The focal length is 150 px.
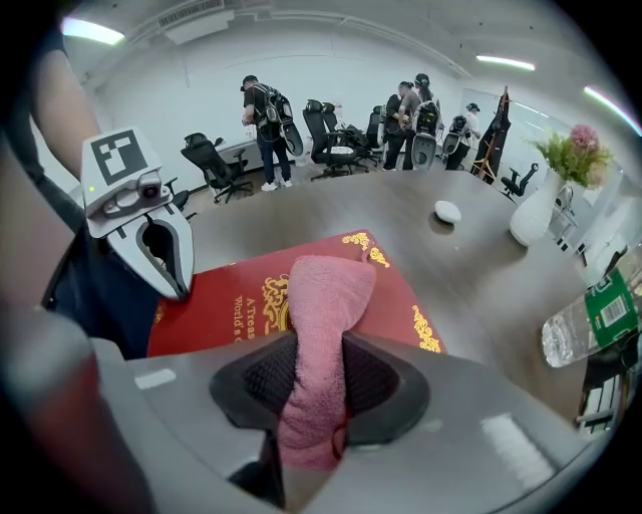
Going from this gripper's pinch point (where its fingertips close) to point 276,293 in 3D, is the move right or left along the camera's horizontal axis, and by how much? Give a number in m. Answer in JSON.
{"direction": "left", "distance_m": 0.034}

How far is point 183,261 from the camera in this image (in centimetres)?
13.1

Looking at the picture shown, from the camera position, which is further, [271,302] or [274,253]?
[274,253]

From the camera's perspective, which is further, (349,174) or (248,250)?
(349,174)

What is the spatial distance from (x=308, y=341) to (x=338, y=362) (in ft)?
0.08

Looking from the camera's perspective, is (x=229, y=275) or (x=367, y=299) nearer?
(x=367, y=299)

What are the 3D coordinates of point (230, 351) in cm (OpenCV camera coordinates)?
(-4.5, 4.7, 6.2)

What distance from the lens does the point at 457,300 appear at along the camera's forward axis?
15.8cm

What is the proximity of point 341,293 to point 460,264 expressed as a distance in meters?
0.23

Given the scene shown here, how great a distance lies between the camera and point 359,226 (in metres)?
0.26

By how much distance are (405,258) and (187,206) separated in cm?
333.0

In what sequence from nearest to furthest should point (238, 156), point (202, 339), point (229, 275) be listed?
1. point (202, 339)
2. point (229, 275)
3. point (238, 156)

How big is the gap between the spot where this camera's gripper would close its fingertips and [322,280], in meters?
0.04

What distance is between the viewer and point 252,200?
0.36 metres

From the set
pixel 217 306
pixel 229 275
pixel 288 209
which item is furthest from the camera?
pixel 288 209

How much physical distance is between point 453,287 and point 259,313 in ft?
0.81

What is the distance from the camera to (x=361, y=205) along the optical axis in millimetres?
309

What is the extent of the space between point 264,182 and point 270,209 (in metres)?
2.40

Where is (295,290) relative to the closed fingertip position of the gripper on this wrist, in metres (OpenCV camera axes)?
(-0.013, -0.027, 0.012)

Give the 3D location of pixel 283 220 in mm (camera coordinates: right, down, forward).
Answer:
(-73, -74, 289)

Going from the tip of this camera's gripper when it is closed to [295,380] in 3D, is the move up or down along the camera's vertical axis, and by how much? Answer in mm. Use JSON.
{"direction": "down", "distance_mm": 34}

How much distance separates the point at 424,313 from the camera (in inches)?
4.23

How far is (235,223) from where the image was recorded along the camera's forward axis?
0.984 ft

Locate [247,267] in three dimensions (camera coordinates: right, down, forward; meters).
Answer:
(-0.081, 0.010, 0.158)

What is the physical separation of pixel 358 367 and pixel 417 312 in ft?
0.23

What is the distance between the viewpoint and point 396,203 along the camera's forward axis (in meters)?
0.31

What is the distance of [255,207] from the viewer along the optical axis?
0.34m
